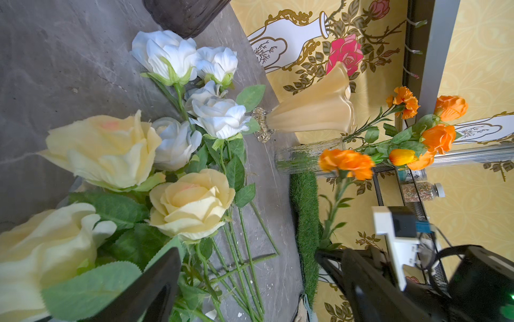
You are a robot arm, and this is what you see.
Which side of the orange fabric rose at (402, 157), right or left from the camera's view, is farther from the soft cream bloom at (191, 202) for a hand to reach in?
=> Right.
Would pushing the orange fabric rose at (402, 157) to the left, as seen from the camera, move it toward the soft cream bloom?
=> Yes.
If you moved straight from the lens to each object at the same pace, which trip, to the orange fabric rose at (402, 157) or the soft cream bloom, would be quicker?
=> The soft cream bloom.
